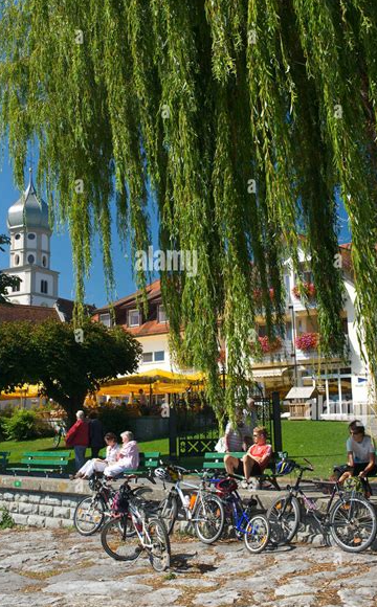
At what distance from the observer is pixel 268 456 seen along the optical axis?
1066cm

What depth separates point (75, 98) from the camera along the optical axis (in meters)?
7.61

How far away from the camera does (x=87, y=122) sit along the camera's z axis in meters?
7.53

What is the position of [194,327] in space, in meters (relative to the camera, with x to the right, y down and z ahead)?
(0.05, 0.20, 6.17)

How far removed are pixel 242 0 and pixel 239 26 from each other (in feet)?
0.77

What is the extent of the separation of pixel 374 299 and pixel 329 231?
198cm

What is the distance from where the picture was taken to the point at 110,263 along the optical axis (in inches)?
303

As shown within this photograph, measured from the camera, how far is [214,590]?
23.1 ft

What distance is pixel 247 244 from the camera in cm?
645

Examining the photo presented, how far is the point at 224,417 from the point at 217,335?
84cm

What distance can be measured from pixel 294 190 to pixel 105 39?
2.65 m

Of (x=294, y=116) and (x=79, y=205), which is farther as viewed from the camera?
(x=79, y=205)

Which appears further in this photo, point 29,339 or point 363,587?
point 29,339

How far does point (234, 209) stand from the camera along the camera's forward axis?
613 cm

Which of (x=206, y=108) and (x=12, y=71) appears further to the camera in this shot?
(x=12, y=71)

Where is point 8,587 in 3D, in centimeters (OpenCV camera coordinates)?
(-195, 309, 780)

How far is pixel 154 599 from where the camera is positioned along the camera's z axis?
6.88m

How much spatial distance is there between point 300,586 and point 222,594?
742 mm

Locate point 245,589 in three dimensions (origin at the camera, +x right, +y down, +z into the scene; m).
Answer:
(0.55, 2.74, 6.95)

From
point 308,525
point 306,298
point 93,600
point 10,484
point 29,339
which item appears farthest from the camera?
point 29,339

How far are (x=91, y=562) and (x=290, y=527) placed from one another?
248cm

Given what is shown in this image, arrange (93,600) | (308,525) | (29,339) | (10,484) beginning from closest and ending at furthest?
(93,600) < (308,525) < (10,484) < (29,339)

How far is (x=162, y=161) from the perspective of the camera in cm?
688
